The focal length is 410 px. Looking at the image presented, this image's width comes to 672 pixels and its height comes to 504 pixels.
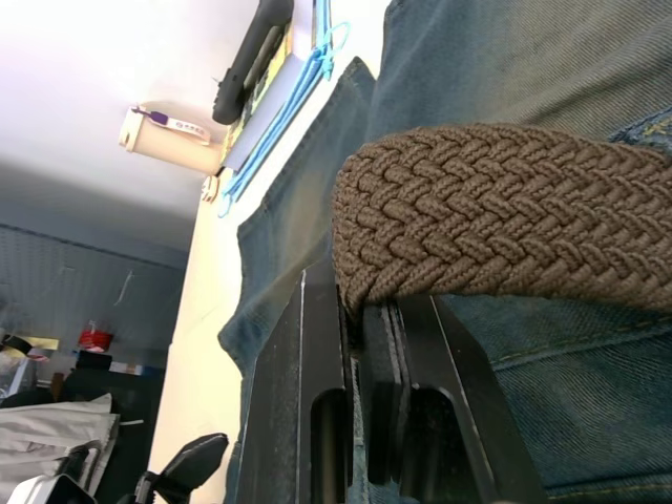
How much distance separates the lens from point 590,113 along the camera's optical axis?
0.158 meters

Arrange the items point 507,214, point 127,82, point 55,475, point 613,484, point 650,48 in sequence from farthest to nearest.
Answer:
point 127,82 → point 55,475 → point 650,48 → point 613,484 → point 507,214

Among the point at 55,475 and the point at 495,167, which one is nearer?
the point at 495,167

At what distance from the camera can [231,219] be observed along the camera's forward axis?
2.143 feet

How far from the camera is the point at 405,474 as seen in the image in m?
0.065

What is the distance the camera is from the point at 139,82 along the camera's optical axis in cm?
72.3

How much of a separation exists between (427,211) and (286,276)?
31.9 centimetres

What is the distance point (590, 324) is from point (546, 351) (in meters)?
0.018

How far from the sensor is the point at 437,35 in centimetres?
26.8

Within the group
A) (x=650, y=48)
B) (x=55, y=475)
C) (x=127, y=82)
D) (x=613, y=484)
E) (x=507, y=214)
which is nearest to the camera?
(x=507, y=214)

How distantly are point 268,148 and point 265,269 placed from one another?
0.200m

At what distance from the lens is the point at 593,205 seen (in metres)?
0.069

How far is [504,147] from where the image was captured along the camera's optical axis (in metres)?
0.072

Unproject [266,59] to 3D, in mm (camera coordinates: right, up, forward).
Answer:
(-92, 255, 555)

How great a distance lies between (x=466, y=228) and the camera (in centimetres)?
6.6

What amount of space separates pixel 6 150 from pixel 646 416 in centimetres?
111.5

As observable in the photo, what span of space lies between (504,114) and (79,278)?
1.083 m

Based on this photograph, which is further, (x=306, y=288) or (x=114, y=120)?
(x=114, y=120)

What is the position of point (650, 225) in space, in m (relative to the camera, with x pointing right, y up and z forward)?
(0.054, 0.003, 0.068)

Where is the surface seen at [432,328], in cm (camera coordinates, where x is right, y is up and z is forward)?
(1.6, -1.3, 6.5)

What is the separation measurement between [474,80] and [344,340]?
21.1 centimetres

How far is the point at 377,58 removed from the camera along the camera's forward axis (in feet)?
1.179

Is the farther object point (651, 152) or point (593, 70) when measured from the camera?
point (593, 70)
